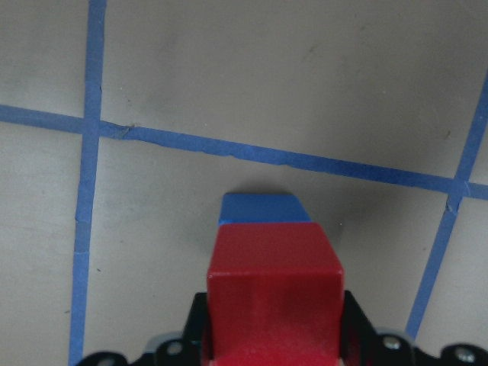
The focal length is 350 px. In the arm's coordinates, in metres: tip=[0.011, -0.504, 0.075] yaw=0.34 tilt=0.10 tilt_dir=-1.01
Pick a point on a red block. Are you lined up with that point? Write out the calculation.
Red block: at (275, 280)
Going straight down, the gripper lands at: (272, 313)
Error right in the picture ~ -0.002 m
Error up in the picture ~ 0.030 m
Picture right, in the arm's axes = (cos(yaw), sin(yaw)) = (cos(0.34), sin(0.34)) = (0.943, 0.333)
Picture up, in the arm's axes = (-sin(yaw), cos(yaw)) = (-0.333, 0.943)
Move = error right * picture right + error up * picture up = -0.002 * (0.943, 0.333) + 0.030 * (-0.333, 0.943) = (-0.012, 0.028) m
New position = tip + move = (0.011, -0.504) + (-0.012, 0.028) = (-0.001, -0.476) m
Distance to move = sqrt((-0.012)**2 + 0.028**2) = 0.030 m
Lined up (within 0.02 m)? 0.030 >= 0.02, so no
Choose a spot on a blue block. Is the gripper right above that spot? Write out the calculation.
Blue block: at (241, 207)
Going straight down, the gripper lands at: (272, 313)
Error right in the picture ~ -0.014 m
Error up in the picture ~ 0.037 m
Picture right, in the arm's axes = (cos(yaw), sin(yaw)) = (cos(0.34), sin(0.34)) = (0.943, 0.333)
Picture up, in the arm's axes = (-sin(yaw), cos(yaw)) = (-0.333, 0.943)
Move = error right * picture right + error up * picture up = -0.014 * (0.943, 0.333) + 0.037 * (-0.333, 0.943) = (-0.026, 0.030) m
New position = tip + move = (0.011, -0.504) + (-0.026, 0.030) = (-0.015, -0.474) m
Distance to move = sqrt((-0.026)**2 + 0.030**2) = 0.040 m
Lined up (within 0.02 m)? 0.040 >= 0.02, so no
